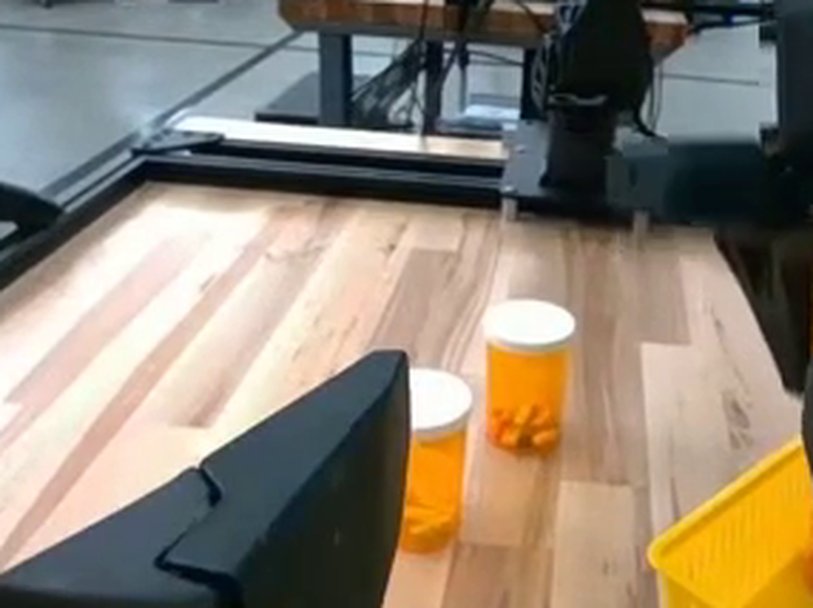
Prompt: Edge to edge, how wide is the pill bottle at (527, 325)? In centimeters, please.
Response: 3.9 cm

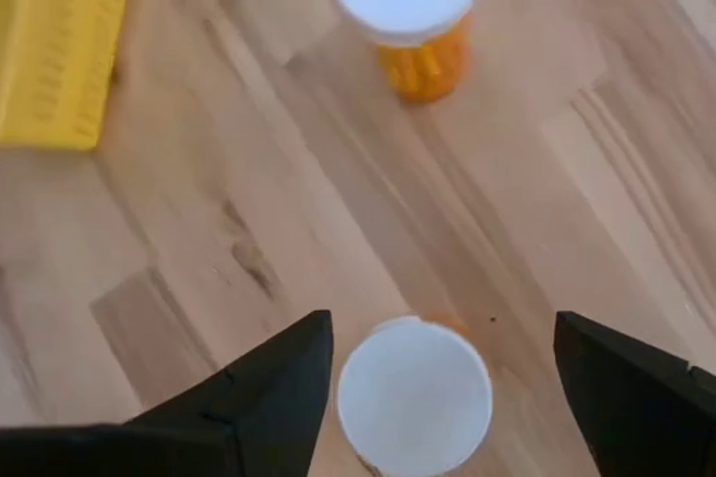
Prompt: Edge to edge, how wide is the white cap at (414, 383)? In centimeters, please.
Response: 4.4 cm

